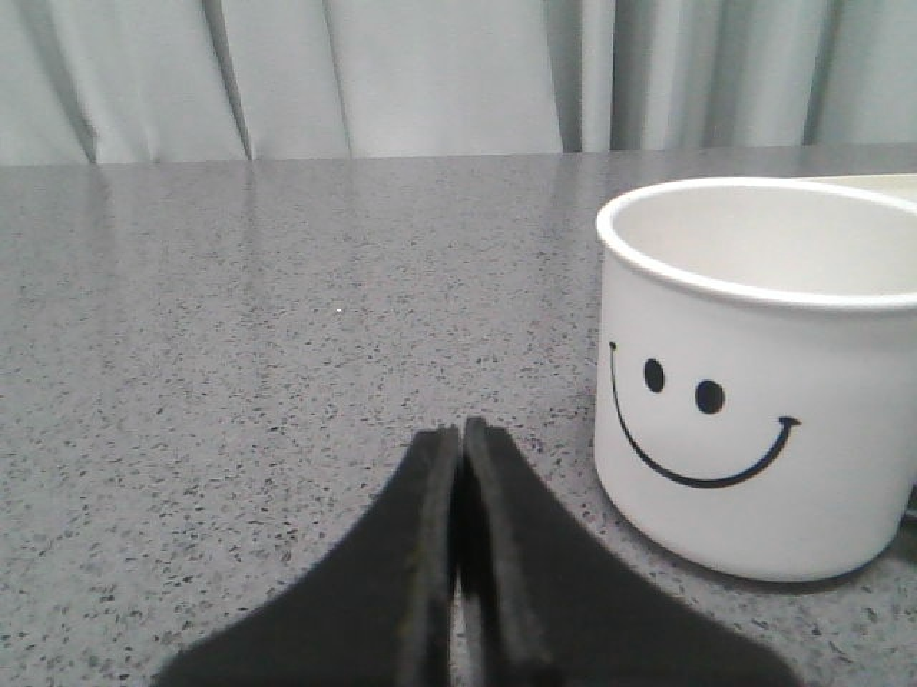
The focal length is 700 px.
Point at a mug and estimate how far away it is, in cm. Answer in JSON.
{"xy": [751, 378], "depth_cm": 15.5}
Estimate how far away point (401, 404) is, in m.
0.264
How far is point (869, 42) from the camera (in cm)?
61.4
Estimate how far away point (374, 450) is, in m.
0.239
